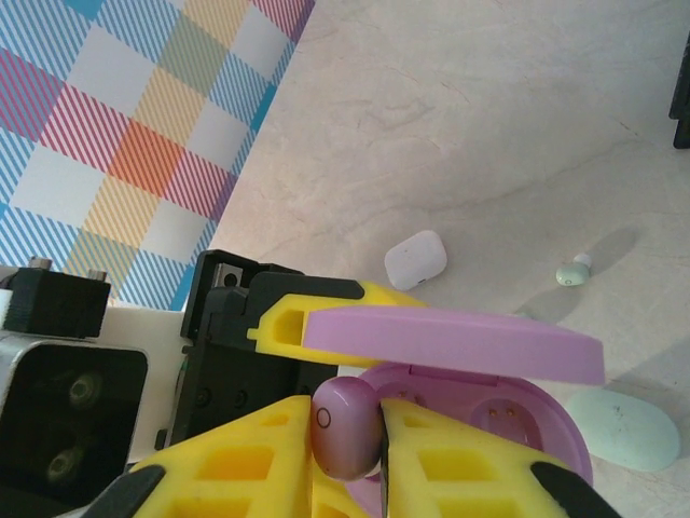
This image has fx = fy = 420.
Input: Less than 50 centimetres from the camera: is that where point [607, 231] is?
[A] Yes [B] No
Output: A
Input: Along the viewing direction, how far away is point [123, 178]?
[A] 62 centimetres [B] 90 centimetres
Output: A
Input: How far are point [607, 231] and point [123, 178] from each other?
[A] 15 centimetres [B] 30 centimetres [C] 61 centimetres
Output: C
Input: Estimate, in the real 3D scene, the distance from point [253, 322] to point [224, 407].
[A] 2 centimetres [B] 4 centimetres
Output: B
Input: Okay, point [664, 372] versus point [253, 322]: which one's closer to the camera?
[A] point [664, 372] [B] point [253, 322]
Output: B
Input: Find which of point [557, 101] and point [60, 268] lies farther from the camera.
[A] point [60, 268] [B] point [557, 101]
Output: A
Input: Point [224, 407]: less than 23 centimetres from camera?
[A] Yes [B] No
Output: A
